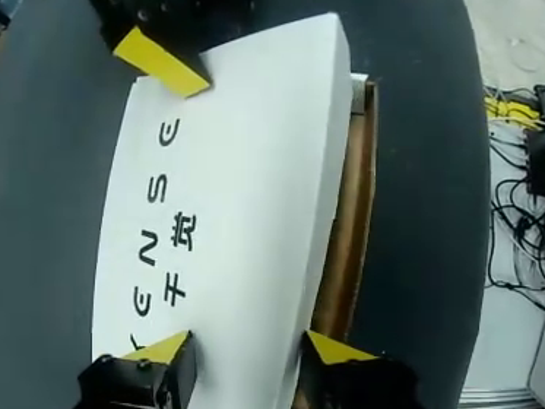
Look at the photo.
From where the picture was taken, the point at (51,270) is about 23.7 cm away.
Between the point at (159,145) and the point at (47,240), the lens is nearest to the point at (159,145).
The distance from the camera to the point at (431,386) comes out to 14.7 cm.
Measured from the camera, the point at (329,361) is 8.3 cm away.
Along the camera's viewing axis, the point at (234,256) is 11.3 cm out.
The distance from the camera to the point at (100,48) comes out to 25.3 cm.
